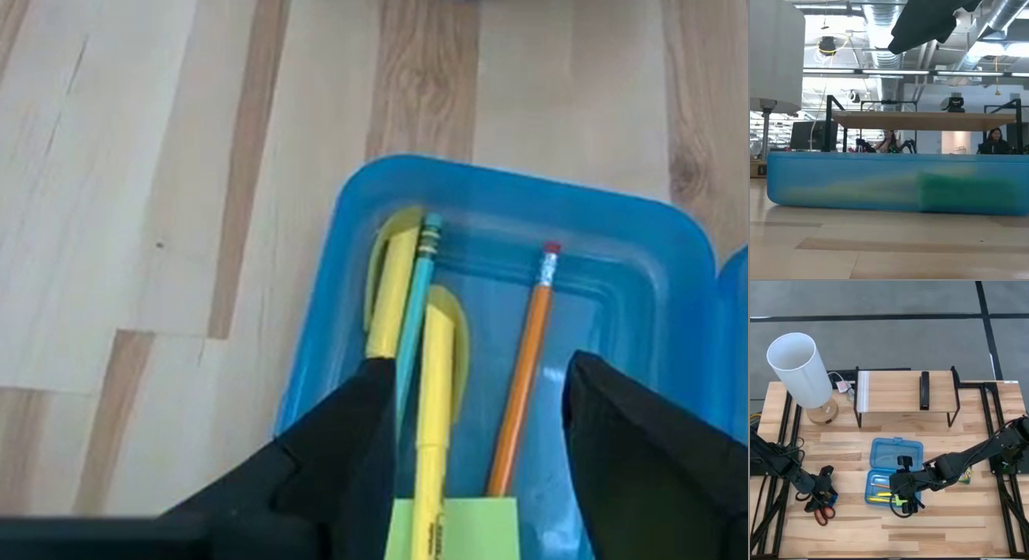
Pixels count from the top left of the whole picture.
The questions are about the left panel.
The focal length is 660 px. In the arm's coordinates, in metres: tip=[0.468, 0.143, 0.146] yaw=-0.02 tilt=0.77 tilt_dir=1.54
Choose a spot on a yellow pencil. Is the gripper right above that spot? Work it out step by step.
Yellow pencil: at (434, 393)
Where the gripper would land: (444, 480)
Error right in the picture ≈ -0.004 m
Error up in the picture ≈ 0.031 m
Picture right, in the arm's axes = (cos(yaw), sin(yaw)) = (cos(-0.02), sin(-0.02)) = (1.000, -0.020)
Picture up, in the arm's axes = (-sin(yaw), cos(yaw)) = (0.020, 1.000)
Move = error right × picture right + error up × picture up = -0.004 × (1.000, -0.020) + 0.031 × (0.020, 1.000) = (-0.003, 0.031) m
Target = tip + move = (0.468, 0.143) + (-0.003, 0.031) = (0.465, 0.174) m
Length of the move = √((-0.003)² + 0.031²) = 0.031 m
Lined up (within 0.02 m)? 0.031 ≥ 0.02, so no
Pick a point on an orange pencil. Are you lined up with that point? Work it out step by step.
Orange pencil: at (522, 373)
Where the gripper would land: (444, 480)
Error right in the picture ≈ 0.031 m
Error up in the picture ≈ 0.042 m
Picture right, in the arm's axes = (cos(yaw), sin(yaw)) = (cos(-0.02), sin(-0.02)) = (1.000, -0.020)
Picture up, in the arm's axes = (-sin(yaw), cos(yaw)) = (0.020, 1.000)
Move = error right × picture right + error up × picture up = 0.031 × (1.000, -0.020) + 0.042 × (0.020, 1.000) = (0.032, 0.041) m
Target = tip + move = (0.468, 0.143) + (0.032, 0.041) = (0.500, 0.184) m
Length of the move = √(0.032² + 0.041²) = 0.052 m
Lined up (within 0.02 m)? 0.052 ≥ 0.02, so no
